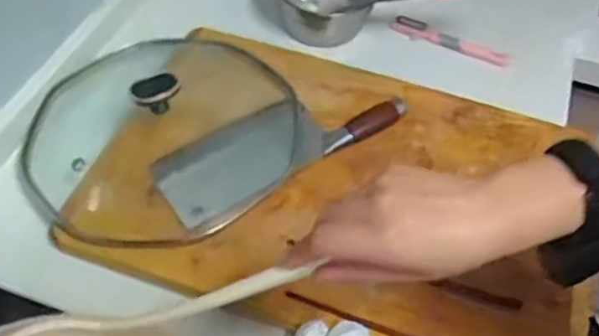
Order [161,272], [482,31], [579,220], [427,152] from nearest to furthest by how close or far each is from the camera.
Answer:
1. [579,220]
2. [161,272]
3. [427,152]
4. [482,31]

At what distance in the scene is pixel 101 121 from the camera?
80.2 centimetres

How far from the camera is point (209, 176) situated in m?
0.725

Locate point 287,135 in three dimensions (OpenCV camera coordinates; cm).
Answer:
(-1.4, -3.8, 76.5)

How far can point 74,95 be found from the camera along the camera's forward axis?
79.1cm

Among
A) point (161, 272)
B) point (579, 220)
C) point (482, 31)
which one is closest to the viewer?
point (579, 220)

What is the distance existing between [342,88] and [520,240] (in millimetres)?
475

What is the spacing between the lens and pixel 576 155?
40.9 centimetres

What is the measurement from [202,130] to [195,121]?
14 millimetres

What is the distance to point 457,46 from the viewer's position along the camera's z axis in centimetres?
91.5

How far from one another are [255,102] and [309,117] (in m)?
0.070

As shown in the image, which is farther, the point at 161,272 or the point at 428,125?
the point at 428,125

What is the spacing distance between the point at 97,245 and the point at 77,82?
219mm

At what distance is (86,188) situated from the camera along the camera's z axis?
715mm

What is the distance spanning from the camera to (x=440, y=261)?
39.6 centimetres

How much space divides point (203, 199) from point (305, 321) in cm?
17.0

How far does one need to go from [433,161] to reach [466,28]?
14.85 inches

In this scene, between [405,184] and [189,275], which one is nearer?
[405,184]

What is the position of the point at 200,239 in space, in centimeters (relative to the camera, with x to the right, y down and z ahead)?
(-10.4, 7.4, 69.7)

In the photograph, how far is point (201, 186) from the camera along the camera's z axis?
28.30 inches

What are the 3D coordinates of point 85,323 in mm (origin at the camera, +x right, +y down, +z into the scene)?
(-145, 105, 461)

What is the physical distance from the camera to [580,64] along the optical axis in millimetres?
914

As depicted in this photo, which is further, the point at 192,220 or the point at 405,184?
the point at 192,220
